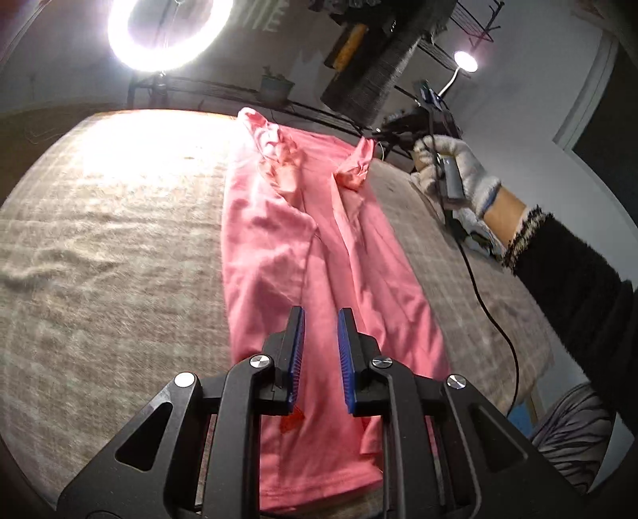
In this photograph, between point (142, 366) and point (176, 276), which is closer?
point (142, 366)

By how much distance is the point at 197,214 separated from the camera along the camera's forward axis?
8.97 inches

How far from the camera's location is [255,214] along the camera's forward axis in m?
0.255

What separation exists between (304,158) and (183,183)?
0.703 ft

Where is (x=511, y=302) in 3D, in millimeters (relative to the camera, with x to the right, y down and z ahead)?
(437, 115, 419)

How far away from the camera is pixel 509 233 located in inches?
9.70

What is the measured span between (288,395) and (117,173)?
322 millimetres

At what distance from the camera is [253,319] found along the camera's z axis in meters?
0.176

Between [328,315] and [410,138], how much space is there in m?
0.305

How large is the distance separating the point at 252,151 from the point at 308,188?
0.109 metres

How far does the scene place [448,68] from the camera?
36.11 inches

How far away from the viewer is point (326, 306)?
21.4cm

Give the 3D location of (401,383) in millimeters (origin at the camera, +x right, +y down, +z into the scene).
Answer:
(25, 40, 63)

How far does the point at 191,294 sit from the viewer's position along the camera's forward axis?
17.3cm

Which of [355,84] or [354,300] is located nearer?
[354,300]

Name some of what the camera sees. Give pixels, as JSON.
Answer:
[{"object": "beige woolly blanket", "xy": [99, 239]}, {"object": "black fuzzy sleeve", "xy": [574, 279]}, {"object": "glaring white ring light", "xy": [170, 34]}]

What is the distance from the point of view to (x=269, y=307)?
0.188 m

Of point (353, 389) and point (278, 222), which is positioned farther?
point (278, 222)
